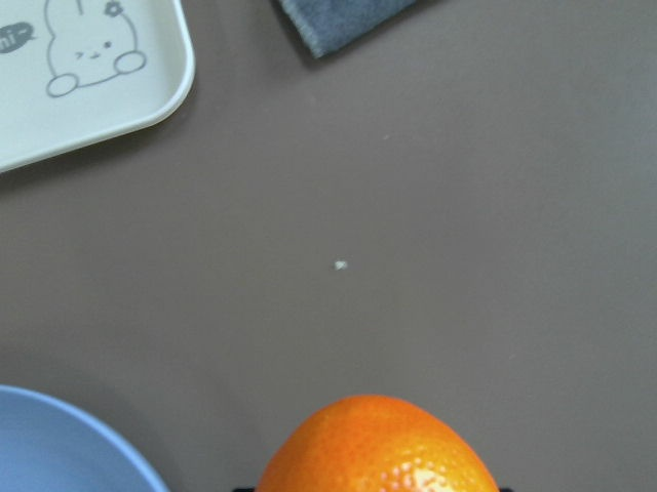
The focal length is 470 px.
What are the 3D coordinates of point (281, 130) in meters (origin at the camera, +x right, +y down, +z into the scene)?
(-0.025, -0.060, 0.250)

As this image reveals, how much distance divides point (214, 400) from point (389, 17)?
21.7 cm

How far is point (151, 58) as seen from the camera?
253 mm

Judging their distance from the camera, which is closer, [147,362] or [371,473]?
[371,473]

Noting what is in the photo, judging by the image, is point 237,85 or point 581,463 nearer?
point 581,463

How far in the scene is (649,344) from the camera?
0.223 m

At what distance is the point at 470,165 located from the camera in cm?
23.7

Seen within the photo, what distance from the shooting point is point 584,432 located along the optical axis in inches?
8.76

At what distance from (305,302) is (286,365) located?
1.30 inches

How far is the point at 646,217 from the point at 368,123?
5.61 inches

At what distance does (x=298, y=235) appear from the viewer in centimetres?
24.5

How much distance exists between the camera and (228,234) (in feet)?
0.816

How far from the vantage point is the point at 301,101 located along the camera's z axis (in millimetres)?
248

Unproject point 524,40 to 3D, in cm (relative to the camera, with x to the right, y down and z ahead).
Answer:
(9.9, -10.3, 23.9)

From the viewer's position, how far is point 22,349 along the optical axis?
250 mm

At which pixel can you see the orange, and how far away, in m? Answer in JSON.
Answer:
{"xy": [379, 447], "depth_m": 0.120}

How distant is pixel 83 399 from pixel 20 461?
0.037 m
